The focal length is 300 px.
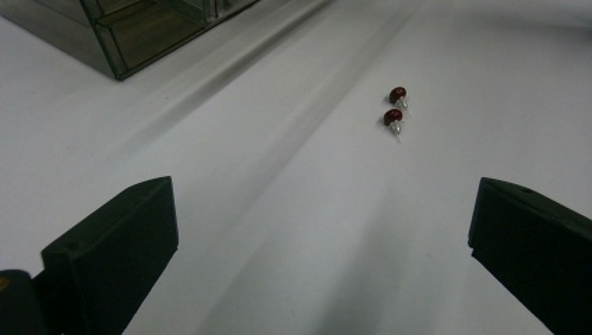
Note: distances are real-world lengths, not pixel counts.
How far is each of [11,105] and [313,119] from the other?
0.574 ft

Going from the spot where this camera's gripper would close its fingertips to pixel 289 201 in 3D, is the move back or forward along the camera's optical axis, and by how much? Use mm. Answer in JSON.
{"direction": "forward", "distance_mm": 37}

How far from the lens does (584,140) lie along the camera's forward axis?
0.200 metres

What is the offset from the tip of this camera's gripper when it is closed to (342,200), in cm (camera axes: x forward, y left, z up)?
(4.1, -1.4, -0.9)

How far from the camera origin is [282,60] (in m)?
0.221

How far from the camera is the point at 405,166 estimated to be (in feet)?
0.561

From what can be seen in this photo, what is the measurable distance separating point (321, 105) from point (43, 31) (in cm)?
19.4

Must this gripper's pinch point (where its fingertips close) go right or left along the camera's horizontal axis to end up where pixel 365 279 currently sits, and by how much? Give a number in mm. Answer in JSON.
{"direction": "right", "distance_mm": 20}

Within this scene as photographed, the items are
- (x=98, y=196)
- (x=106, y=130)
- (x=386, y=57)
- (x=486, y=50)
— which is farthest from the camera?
(x=486, y=50)

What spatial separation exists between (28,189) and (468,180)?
0.738 ft

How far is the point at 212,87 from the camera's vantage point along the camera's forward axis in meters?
0.197

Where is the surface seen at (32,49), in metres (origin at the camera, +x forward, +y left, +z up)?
(0.205, 0.179, 0.081)

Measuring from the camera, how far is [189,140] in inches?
6.64

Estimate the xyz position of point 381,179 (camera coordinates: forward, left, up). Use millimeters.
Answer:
(165, -46, -6)

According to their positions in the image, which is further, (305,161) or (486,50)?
(486,50)

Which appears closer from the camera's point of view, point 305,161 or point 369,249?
point 369,249

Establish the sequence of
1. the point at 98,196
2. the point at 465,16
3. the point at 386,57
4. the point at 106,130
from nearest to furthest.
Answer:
1. the point at 98,196
2. the point at 106,130
3. the point at 386,57
4. the point at 465,16

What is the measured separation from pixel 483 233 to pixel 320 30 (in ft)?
0.722

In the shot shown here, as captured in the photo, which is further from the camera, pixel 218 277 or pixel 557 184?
pixel 557 184

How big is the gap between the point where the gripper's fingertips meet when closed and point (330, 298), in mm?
48

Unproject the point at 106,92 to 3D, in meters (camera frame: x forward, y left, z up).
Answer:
(0.186, 0.117, 0.046)

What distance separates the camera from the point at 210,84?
7.82 inches

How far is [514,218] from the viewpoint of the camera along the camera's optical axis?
7.2 centimetres

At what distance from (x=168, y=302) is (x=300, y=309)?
52mm

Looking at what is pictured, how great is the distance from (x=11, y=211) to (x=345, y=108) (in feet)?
0.593

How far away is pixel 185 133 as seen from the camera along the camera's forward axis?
172 millimetres

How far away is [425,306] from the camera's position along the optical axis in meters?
0.126
